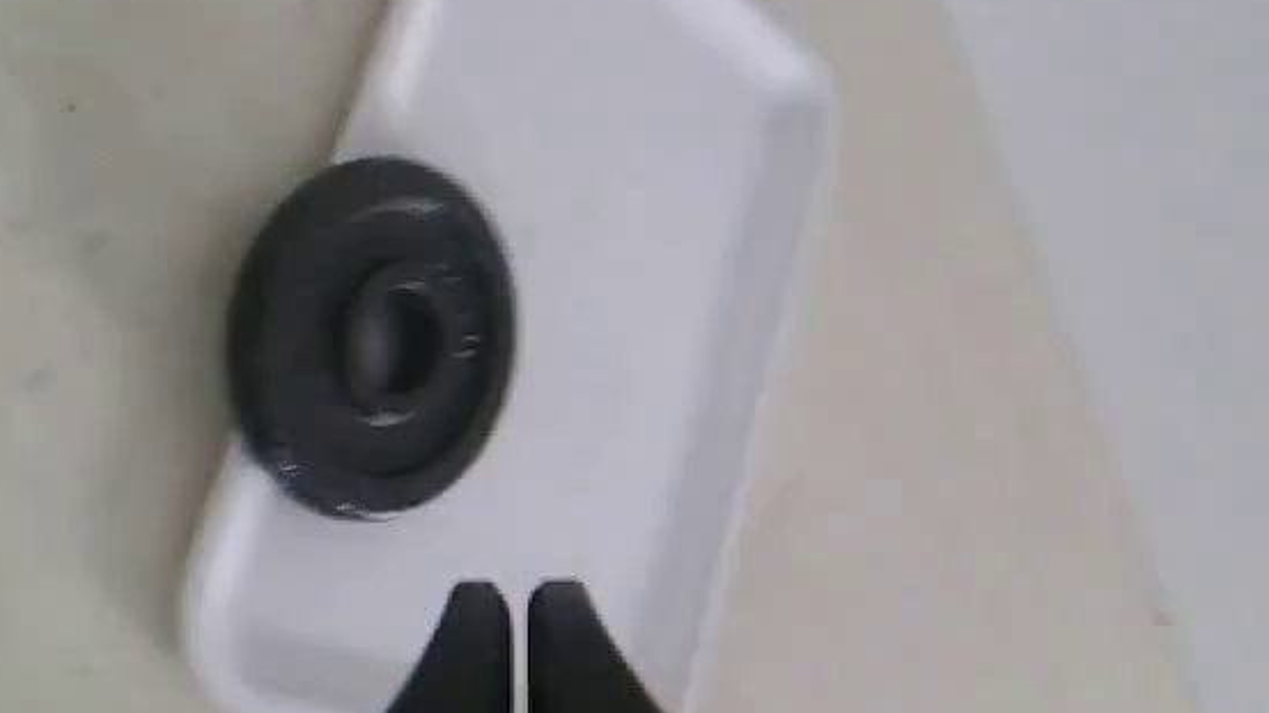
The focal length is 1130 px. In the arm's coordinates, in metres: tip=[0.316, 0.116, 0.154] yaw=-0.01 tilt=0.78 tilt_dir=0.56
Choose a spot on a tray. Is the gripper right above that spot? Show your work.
Tray: at (650, 157)
Spot straight below the gripper: (9, 509)
Error right in the image: about 0.205 m
Error up in the image: about 0.110 m
Image right, in the arm's axes = (cos(yaw), sin(yaw)) = (cos(-0.01), sin(-0.01)) = (1.000, -0.010)
Image up, in the arm's axes = (-sin(yaw), cos(yaw)) = (0.010, 1.000)
Move = error right * image right + error up * image up = 0.205 * (1.000, -0.010) + 0.110 * (0.010, 1.000) = (0.206, 0.108) m
Target = tip + move = (0.316, 0.116) + (0.206, 0.108) = (0.522, 0.224) m
Length of the move = sqrt(0.206^2 + 0.108^2) = 0.233 m
Lined up (within 0.02 m)? 0.233 >= 0.02, so no
